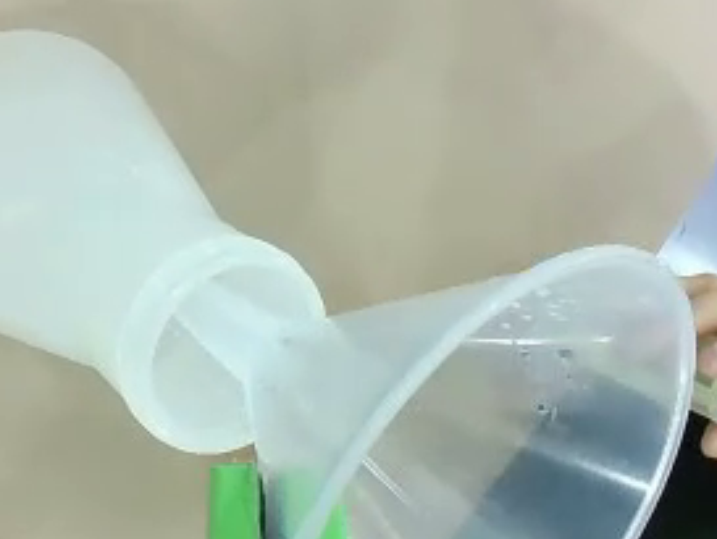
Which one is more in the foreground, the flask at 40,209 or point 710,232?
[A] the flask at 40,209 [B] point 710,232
A
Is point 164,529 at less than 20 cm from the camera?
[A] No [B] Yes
A
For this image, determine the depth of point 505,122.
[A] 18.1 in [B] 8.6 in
A
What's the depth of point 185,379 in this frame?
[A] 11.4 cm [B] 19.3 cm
B
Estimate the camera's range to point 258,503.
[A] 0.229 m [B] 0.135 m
B
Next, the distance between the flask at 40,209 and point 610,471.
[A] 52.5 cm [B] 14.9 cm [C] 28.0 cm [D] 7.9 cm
B
